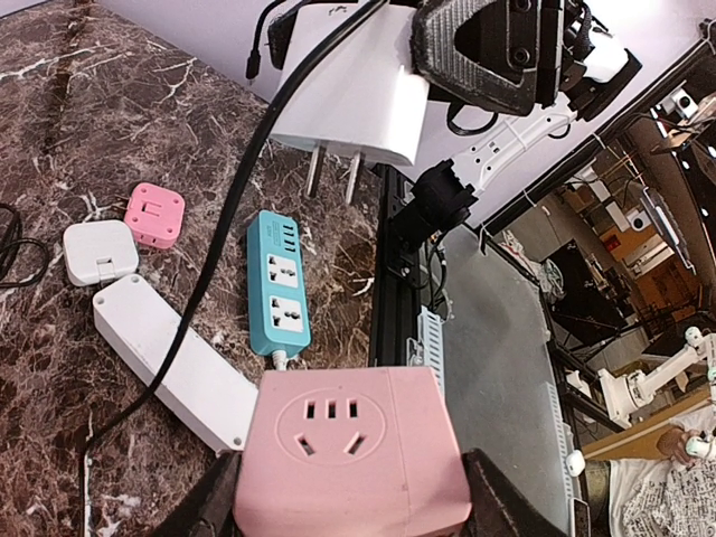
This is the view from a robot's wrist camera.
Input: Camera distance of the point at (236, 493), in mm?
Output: Maybe 80 mm.
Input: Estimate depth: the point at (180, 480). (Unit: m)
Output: Approximately 0.238 m.
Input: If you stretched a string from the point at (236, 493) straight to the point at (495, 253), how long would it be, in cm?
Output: approx 88.1 cm
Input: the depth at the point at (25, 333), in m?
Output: Roughly 0.216 m from the viewpoint.
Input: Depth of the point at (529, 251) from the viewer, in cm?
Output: Roughly 343.5 cm.
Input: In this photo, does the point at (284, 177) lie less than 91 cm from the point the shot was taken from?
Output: yes
